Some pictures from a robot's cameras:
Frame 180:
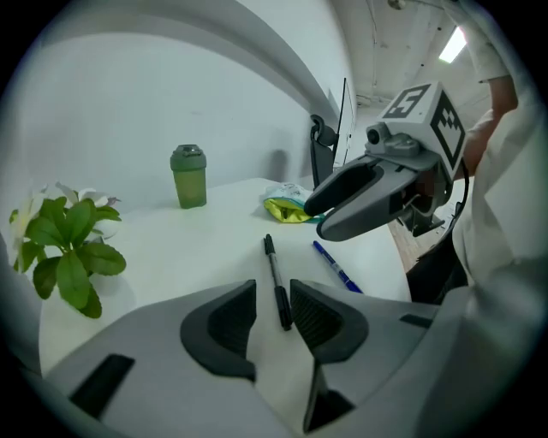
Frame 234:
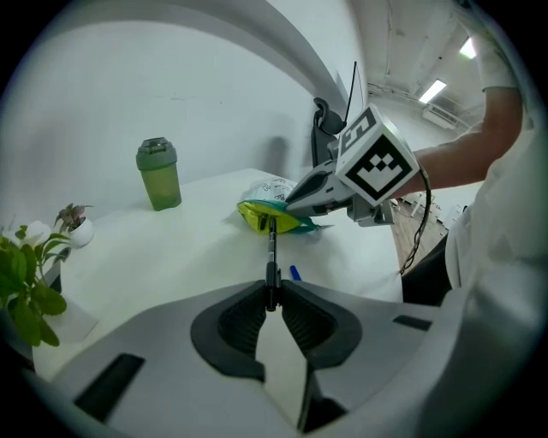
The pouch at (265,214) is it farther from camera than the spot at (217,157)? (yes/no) no
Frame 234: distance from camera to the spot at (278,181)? Roughly 29.3 centimeters.
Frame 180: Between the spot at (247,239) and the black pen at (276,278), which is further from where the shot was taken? The spot at (247,239), by depth.
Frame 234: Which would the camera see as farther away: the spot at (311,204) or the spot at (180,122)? The spot at (180,122), it's more distant.
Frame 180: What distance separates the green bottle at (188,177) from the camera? About 25.7 centimeters from the camera.
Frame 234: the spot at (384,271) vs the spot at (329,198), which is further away the spot at (384,271)
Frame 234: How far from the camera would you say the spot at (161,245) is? I'd estimate 17.0 centimeters.
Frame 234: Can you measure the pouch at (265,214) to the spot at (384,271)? About 24.2 centimeters.
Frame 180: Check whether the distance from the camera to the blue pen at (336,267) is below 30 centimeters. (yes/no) yes
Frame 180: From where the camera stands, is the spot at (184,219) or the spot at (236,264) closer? The nearer one is the spot at (236,264).
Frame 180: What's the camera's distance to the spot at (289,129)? The spot at (289,129) sits about 86.0 centimeters away.
